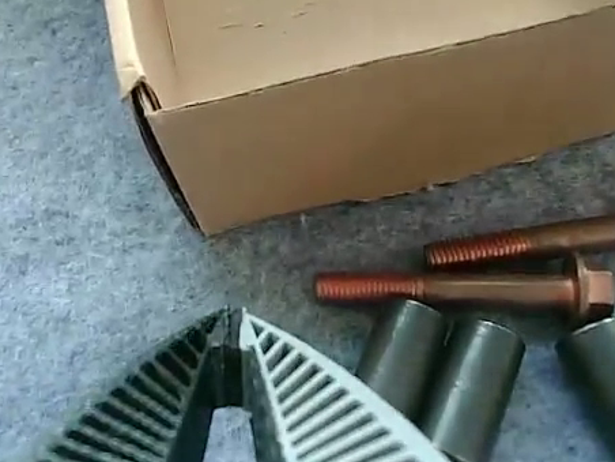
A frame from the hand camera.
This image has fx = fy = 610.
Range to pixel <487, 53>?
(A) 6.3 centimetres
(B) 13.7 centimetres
(B)
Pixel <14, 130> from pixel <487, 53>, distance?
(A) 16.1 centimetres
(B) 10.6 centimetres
(A)
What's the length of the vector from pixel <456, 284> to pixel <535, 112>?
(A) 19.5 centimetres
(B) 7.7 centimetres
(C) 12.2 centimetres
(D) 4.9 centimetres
(D)
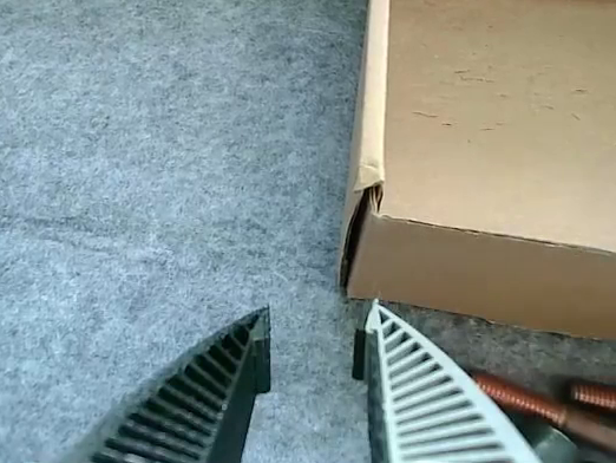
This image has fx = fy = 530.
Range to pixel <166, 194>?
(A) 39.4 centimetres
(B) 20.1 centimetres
(B)
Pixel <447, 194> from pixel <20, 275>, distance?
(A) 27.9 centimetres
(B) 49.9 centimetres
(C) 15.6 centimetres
(C)
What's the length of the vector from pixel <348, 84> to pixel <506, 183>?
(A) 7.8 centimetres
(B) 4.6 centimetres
(A)
